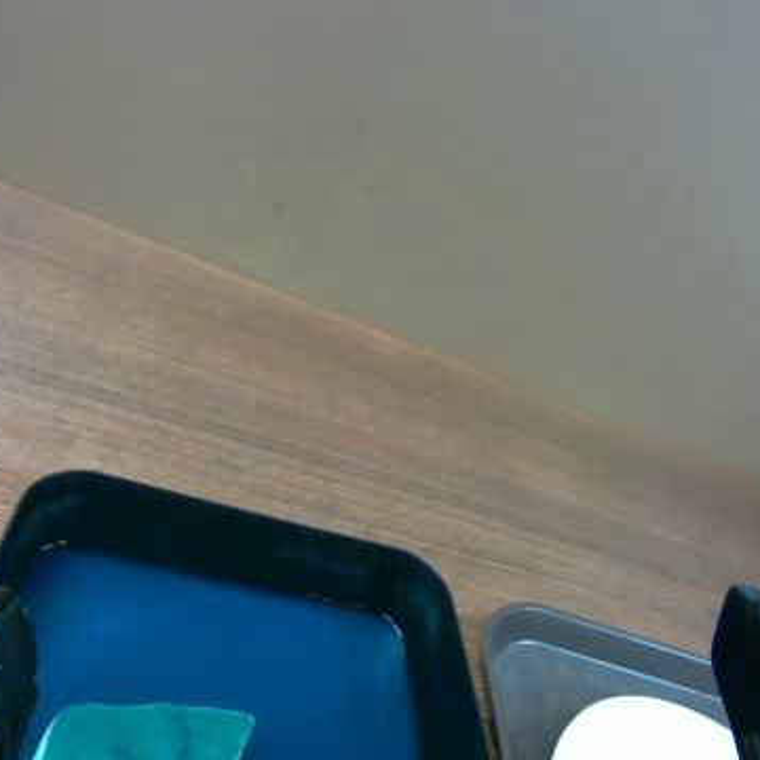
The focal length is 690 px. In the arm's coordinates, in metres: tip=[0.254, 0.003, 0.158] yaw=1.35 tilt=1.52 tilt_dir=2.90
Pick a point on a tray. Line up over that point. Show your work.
Tray: at (564, 661)
Spot straight below the gripper: below the image
Offset right in the image ~ 0.191 m
Offset up in the image ~ 0.182 m
Image right, in the arm's axes = (cos(yaw), sin(yaw)) = (cos(1.35), sin(1.35)) = (0.219, 0.976)
Image up, in the arm's axes = (-sin(yaw), cos(yaw)) = (-0.976, 0.219)
Move = offset right * image right + offset up * image up = 0.191 * (0.219, 0.976) + 0.182 * (-0.976, 0.219) = (-0.136, 0.226) m
New position = tip + move = (0.254, 0.003) + (-0.136, 0.226) = (0.118, 0.229) m
Length of the move = sqrt((-0.136)**2 + 0.226**2) = 0.264 m
Lined up before the move (within 0.02 m)? 0.264 >= 0.02, so no
